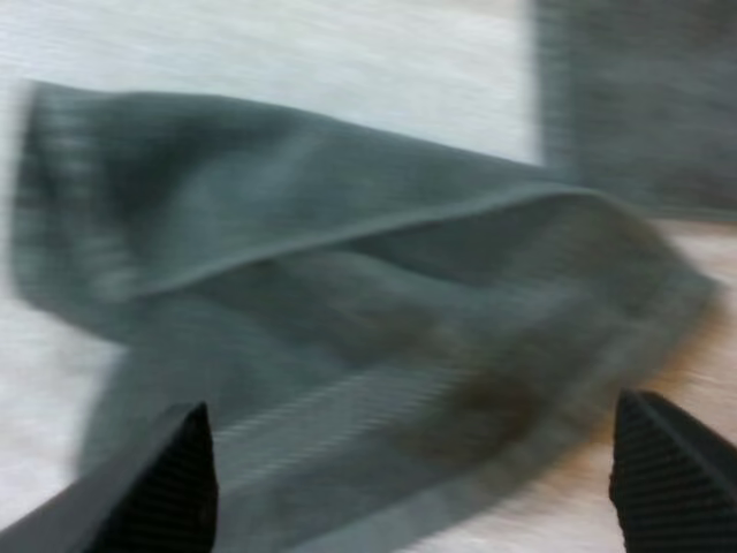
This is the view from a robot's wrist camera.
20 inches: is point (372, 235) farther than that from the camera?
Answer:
No.
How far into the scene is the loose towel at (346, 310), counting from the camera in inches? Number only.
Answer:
12.4
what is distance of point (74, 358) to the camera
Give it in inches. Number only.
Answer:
13.1
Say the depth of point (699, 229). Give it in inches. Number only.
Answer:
11.6
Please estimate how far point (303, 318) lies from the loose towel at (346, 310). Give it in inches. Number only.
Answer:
0.8
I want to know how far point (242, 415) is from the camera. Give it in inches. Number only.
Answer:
12.4
